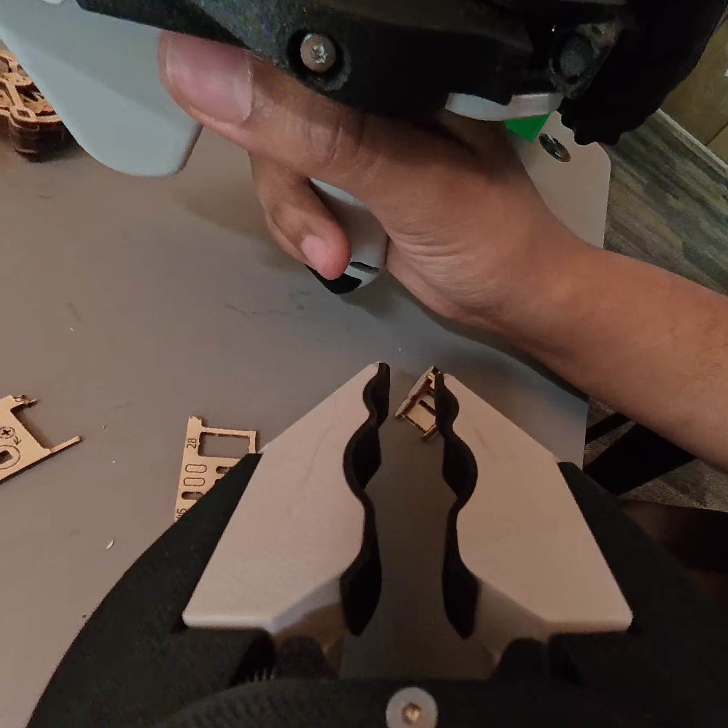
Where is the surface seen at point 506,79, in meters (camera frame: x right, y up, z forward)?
(0.028, 0.051, 0.085)

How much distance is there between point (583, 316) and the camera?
0.568 feet

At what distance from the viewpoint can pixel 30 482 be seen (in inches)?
5.34

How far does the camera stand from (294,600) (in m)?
0.064

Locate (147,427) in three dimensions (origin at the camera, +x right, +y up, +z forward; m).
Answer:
(-0.069, -0.023, 0.154)

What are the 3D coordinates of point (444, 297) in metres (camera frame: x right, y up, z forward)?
(0.032, 0.023, 0.164)

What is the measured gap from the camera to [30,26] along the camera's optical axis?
9.7 cm

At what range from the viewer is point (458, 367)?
8.56 inches

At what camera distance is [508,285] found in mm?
153

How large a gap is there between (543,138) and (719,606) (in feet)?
1.260

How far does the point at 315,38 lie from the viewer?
0.077 metres

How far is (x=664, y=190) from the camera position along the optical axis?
263.2 cm

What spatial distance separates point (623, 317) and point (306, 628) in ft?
0.580

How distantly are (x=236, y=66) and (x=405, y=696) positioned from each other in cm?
11.0

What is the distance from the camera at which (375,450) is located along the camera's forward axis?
100 millimetres
